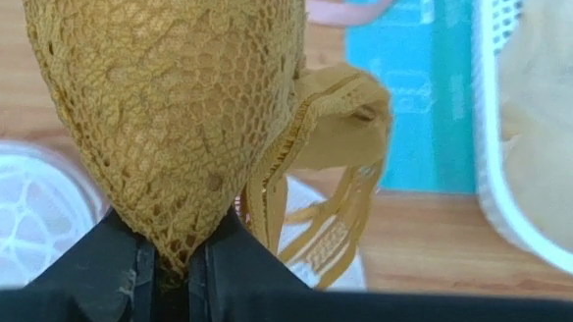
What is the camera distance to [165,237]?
0.10 m

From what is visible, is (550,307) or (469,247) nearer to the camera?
(550,307)

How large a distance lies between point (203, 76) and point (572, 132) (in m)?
0.49

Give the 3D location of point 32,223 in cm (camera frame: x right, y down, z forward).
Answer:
(-20.8, 5.2, 49.8)

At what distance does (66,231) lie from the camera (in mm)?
494

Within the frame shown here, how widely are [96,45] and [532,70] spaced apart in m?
0.52

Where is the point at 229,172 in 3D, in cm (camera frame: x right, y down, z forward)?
(-1.0, 0.2, 10.5)

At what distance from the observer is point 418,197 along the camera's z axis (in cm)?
54.3

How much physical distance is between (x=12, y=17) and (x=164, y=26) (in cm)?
51.7

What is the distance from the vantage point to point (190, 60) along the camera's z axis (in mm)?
99

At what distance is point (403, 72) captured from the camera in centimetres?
57.0

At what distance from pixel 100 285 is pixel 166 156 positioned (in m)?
0.03

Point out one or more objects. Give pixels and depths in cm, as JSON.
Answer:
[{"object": "mustard-brown bra", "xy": [173, 55], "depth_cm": 9.8}]

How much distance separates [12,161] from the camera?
0.50m

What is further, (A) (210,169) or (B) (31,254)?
(B) (31,254)

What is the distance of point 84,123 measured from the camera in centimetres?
10.0

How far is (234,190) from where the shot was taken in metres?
0.11
